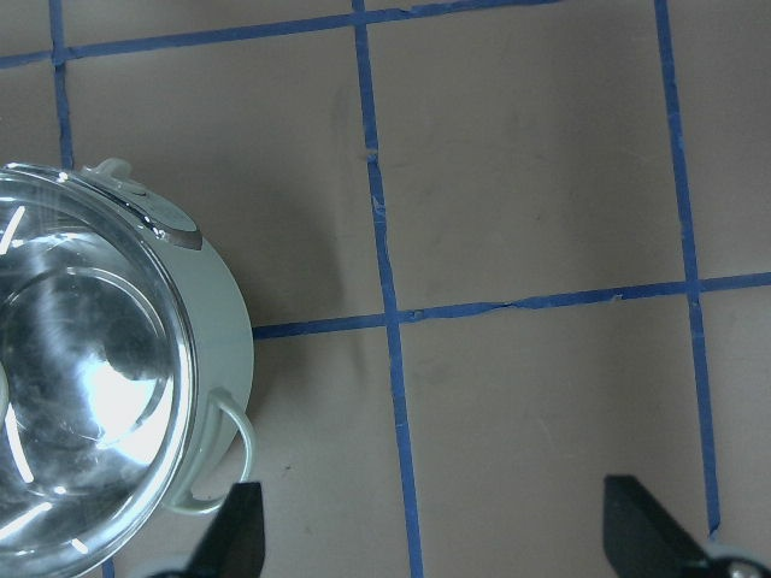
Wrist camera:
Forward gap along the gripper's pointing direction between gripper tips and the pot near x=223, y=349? 191 mm
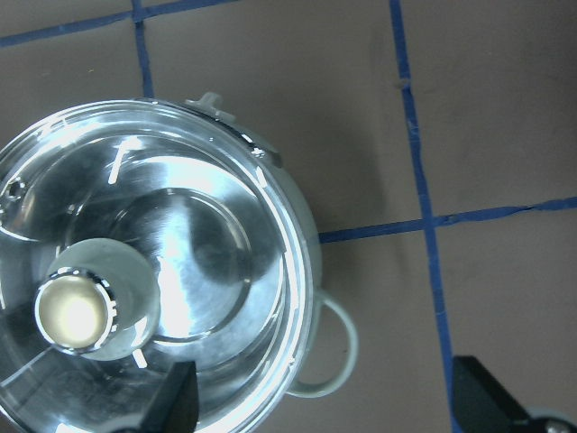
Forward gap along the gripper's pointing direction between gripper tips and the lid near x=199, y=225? 198 mm
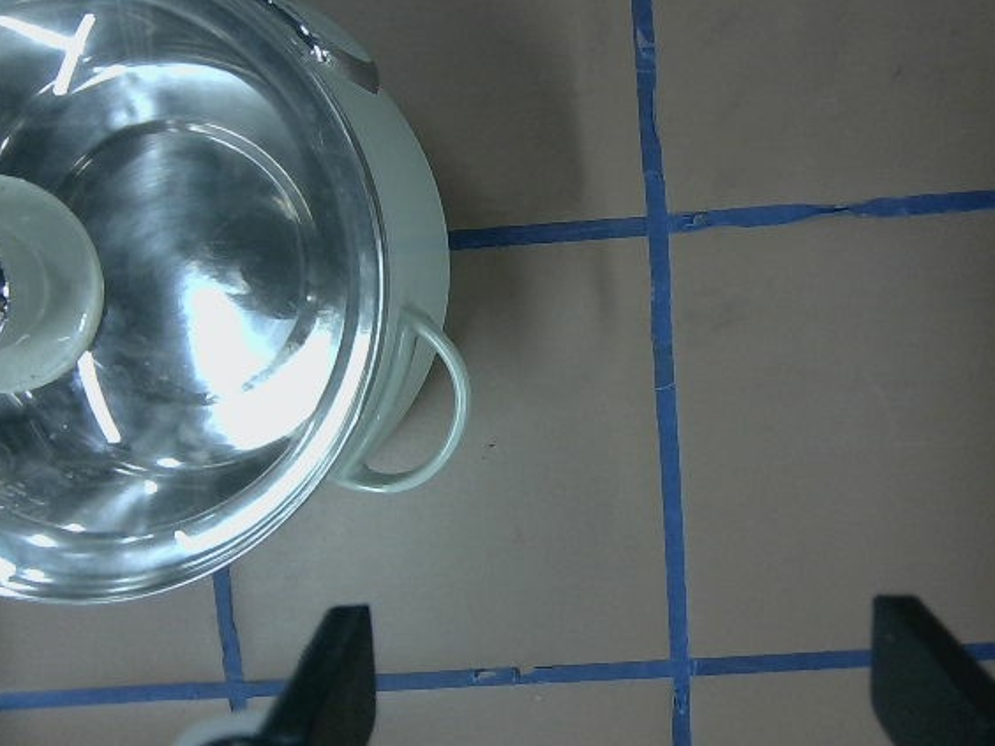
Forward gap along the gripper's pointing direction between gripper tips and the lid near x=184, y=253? 224 mm
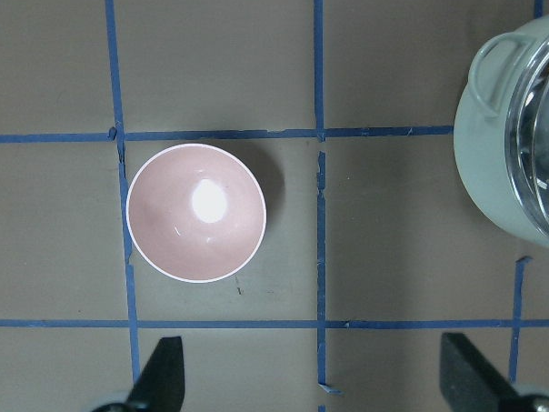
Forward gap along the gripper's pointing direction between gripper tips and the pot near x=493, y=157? 227 mm
